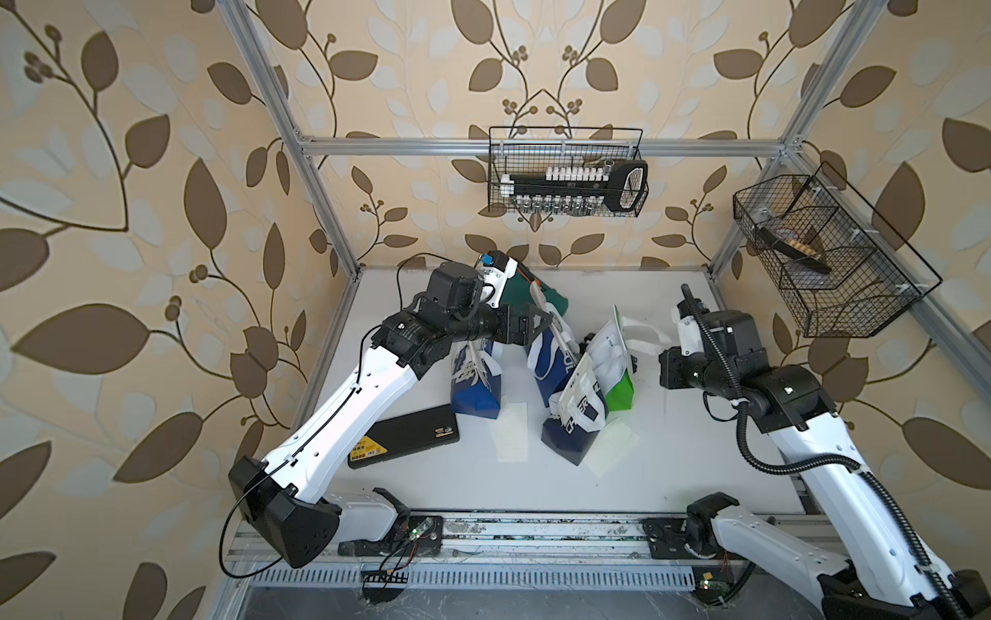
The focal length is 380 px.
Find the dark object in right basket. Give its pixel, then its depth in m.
(792, 252), 0.756 m
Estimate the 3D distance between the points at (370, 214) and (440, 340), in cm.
74.7
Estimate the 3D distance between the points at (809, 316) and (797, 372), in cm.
24.6
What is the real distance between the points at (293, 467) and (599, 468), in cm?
64.6
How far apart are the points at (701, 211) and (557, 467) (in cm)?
81.4
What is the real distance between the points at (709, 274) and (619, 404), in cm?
61.5
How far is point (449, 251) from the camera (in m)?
1.214
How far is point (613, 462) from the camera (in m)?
0.855
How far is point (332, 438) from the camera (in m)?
0.420
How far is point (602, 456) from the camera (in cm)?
86.4
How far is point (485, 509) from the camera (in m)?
0.797
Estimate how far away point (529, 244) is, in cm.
120.1
